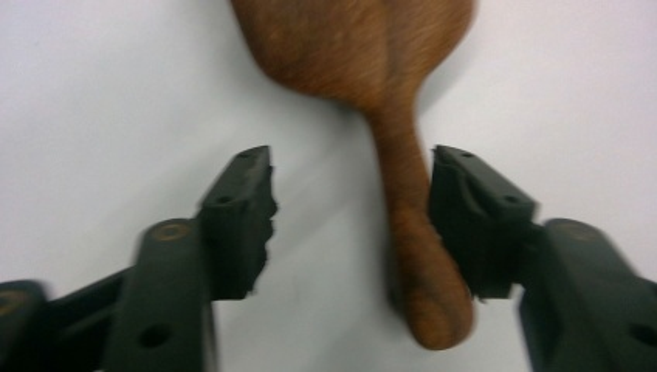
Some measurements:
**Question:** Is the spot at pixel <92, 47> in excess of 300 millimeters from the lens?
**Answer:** No.

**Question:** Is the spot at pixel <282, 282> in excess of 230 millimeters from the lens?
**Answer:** No.

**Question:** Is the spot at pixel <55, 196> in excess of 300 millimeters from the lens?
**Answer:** No.

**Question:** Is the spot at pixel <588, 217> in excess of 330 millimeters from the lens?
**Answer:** No.

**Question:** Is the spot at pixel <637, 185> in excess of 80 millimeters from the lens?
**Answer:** Yes.

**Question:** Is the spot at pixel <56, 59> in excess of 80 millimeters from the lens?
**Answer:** Yes.

